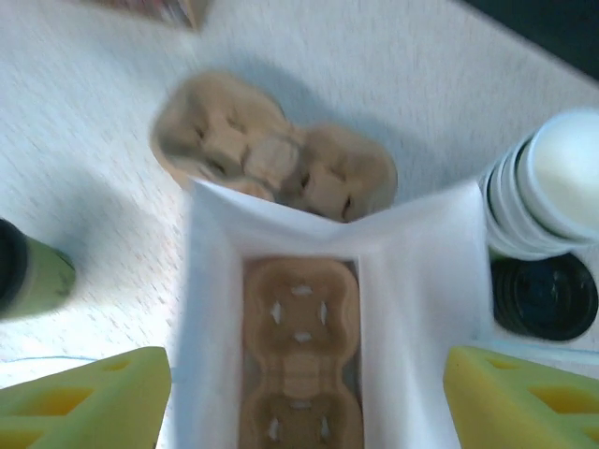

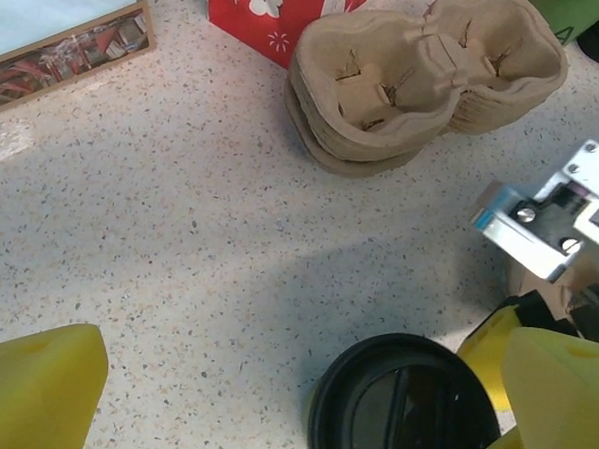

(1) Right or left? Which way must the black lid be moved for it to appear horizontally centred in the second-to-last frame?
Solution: Right
